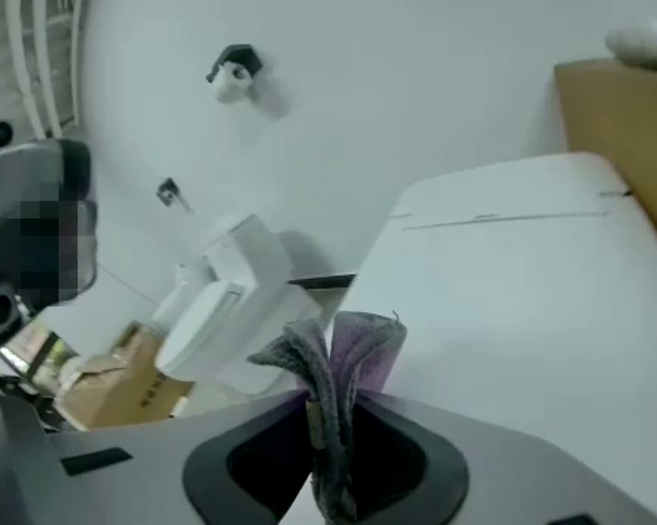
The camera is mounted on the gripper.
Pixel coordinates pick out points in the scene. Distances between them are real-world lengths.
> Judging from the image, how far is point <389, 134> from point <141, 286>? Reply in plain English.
Around 2.532 metres, point to point.
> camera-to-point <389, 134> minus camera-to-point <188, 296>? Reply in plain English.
-1.089 metres, approximately.
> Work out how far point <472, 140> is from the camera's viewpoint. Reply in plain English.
It's 0.490 metres away.
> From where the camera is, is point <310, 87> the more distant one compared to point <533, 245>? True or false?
true
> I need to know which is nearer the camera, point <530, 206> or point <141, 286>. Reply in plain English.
I'd say point <530, 206>.
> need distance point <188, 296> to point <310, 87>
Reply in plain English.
1.768 metres or so.
